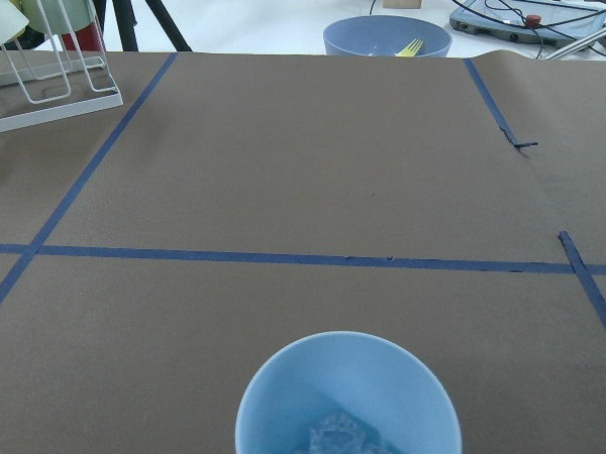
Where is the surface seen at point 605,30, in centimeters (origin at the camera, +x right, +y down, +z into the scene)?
(57.9, -37.6, 88.9)

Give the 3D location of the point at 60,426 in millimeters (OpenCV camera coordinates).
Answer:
(-129, 106, 250)

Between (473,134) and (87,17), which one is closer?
(473,134)

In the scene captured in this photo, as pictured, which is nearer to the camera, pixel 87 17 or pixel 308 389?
pixel 308 389

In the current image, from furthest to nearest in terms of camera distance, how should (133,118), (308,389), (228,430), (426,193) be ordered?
(133,118) → (426,193) → (228,430) → (308,389)

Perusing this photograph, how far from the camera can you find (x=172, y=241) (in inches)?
14.19

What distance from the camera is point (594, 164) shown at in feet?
1.426

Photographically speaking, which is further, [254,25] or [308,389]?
[254,25]

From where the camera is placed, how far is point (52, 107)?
0.525 metres

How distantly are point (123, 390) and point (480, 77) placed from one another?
53.2cm

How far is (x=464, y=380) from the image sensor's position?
268 millimetres

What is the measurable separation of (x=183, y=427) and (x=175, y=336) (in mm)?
61

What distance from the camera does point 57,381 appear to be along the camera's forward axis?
0.887ft

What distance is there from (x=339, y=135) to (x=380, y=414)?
324mm

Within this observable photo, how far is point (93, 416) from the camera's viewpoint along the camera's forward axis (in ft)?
0.834

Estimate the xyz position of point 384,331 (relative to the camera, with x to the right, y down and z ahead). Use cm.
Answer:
(5.1, 6.6, 29.4)

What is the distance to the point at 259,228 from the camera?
37.1 cm

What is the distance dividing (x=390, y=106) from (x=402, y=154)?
100mm

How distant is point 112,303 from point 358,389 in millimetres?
187

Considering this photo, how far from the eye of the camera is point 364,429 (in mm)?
212

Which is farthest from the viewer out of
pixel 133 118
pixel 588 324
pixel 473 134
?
pixel 133 118

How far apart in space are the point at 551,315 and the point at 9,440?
0.324m

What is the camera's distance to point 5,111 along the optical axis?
520mm
